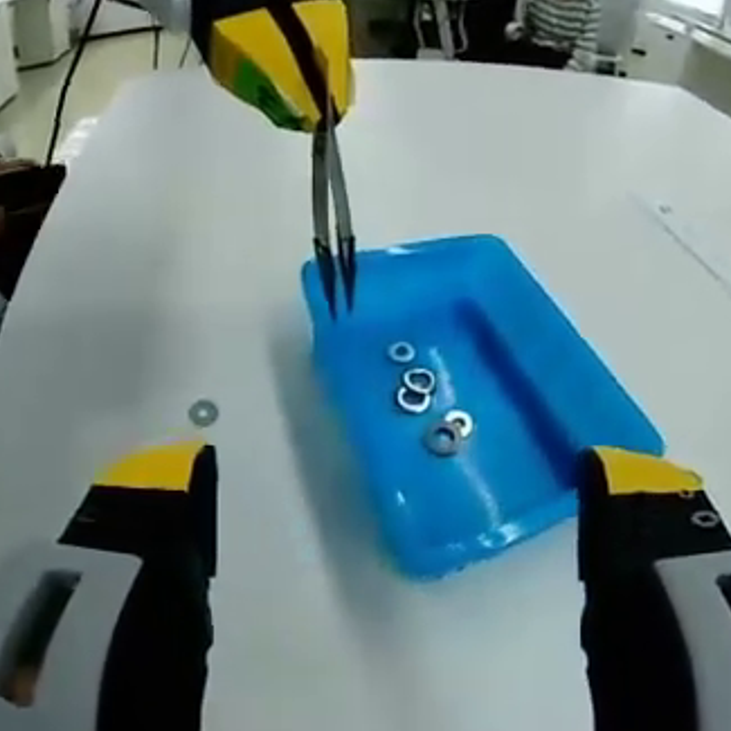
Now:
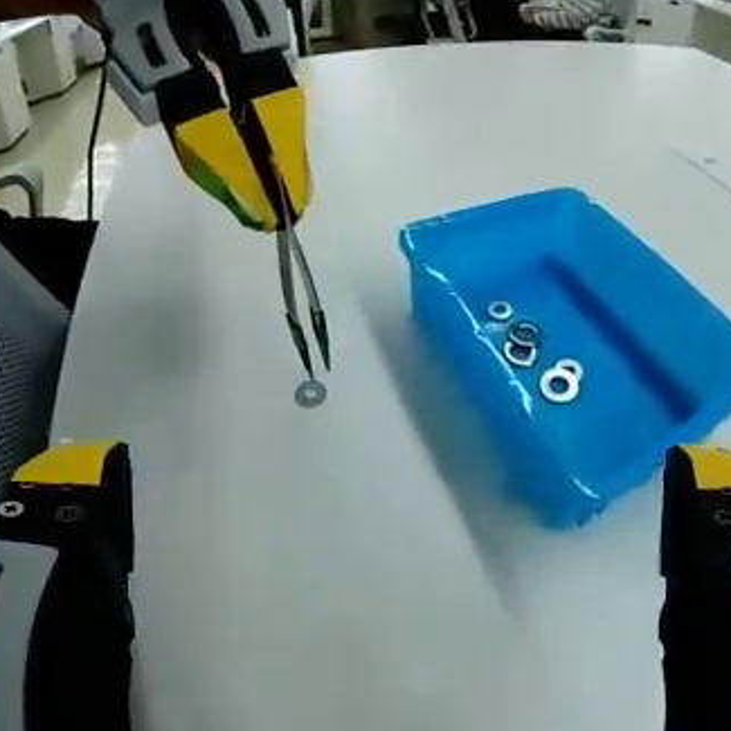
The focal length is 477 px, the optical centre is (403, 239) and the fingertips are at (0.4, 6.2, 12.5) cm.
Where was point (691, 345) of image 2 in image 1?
[587, 414]
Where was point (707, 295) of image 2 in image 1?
[609, 366]
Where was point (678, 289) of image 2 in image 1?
[581, 354]
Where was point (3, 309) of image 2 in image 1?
out of view
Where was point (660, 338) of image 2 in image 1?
[559, 400]
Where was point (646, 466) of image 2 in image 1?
[519, 530]
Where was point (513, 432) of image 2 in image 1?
[385, 482]
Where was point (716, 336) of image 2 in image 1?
[612, 409]
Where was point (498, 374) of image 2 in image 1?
[383, 419]
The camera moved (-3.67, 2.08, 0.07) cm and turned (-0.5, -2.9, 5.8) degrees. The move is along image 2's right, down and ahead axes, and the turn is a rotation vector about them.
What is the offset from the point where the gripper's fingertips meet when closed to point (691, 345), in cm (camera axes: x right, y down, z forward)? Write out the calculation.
Same point in image 1: (587, 414)
Lens distortion: too large to triangulate
Estimated depth: about 20.7 cm
Right of the camera: about 14.7 cm
Down from the camera: about 5.4 cm
Offset = (right, down, depth) - fingertips = (14.7, 5.4, 20.7) - (0.4, 6.2, 12.5) = (14.3, -0.8, 8.2) cm
Between the fingers? no
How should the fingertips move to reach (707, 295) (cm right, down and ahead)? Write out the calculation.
Same point in image 1: (609, 366)
Lens distortion: too large to triangulate
Estimated depth: about 27.8 cm
Right of the camera: about 20.8 cm
Down from the camera: about 3.9 cm
Offset = (right, down, depth) - fingertips = (20.8, 3.9, 27.8) - (0.4, 6.2, 12.5) = (20.4, -2.3, 15.3) cm
Between the fingers? no
